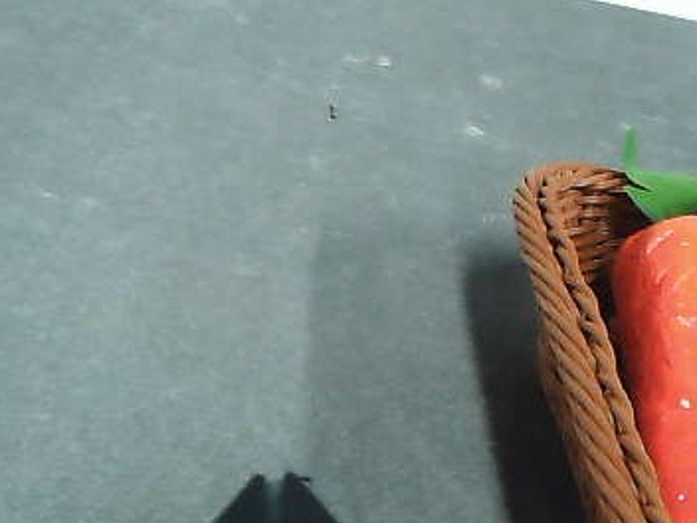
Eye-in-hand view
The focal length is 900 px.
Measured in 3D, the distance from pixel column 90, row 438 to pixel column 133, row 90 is 230 mm.
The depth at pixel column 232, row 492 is 260 mm.
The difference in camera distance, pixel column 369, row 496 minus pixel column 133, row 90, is -174 mm.
